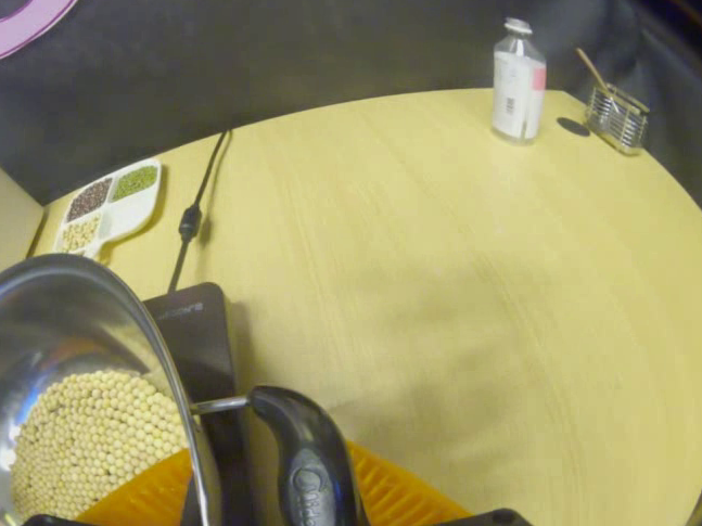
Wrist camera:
further back: point (x=328, y=191) or point (x=404, y=260) - Point (x=328, y=191)
camera proximity point (x=473, y=309) vs point (x=277, y=172) - Point (x=473, y=309)
measured distance point (x=473, y=309) to point (x=277, y=172) - 0.257 m
point (x=328, y=191) ↔ point (x=244, y=90) distance - 0.218 m
point (x=181, y=180) z-depth - 0.380 m
depth of point (x=286, y=102) - 0.434 m
point (x=244, y=90) range from camera - 0.397 m
est. distance point (x=181, y=180) to point (x=286, y=102) - 0.192 m
